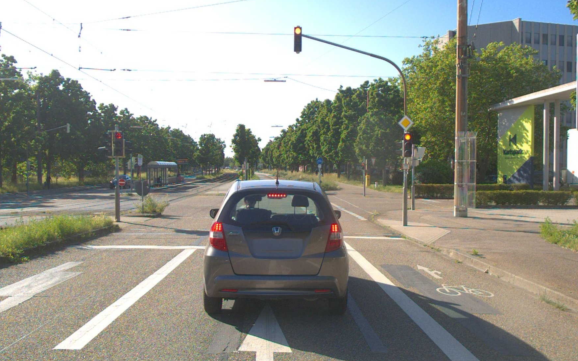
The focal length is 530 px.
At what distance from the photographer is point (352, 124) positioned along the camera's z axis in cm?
6754

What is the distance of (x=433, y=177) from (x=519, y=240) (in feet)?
119

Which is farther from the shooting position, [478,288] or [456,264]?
[456,264]

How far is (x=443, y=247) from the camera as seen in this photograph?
1237 centimetres

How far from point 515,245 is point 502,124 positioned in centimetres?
4326

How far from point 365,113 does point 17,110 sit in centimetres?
3919

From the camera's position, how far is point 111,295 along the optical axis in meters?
7.06

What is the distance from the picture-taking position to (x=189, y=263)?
387 inches

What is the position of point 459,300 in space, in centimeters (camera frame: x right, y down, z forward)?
(227, 152, 706)

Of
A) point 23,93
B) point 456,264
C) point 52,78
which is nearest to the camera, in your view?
point 456,264

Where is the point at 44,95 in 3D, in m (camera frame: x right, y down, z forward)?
(-31.31, -10.39, 68.13)

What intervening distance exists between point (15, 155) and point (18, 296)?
5524 centimetres

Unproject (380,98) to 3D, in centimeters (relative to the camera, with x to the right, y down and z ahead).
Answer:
(943, -806, 5461)

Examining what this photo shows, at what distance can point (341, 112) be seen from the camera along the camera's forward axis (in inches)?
3037

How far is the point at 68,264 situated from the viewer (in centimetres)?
960

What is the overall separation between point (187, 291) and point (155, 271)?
178 centimetres

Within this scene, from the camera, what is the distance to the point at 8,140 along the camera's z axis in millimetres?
53117

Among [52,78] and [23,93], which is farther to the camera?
[52,78]

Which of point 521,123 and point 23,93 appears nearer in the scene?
point 521,123

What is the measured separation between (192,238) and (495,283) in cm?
808

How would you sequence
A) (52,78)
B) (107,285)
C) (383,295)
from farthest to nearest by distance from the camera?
(52,78)
(107,285)
(383,295)

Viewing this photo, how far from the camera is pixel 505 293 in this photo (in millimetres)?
7663

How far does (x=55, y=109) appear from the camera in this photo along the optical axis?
64761 millimetres
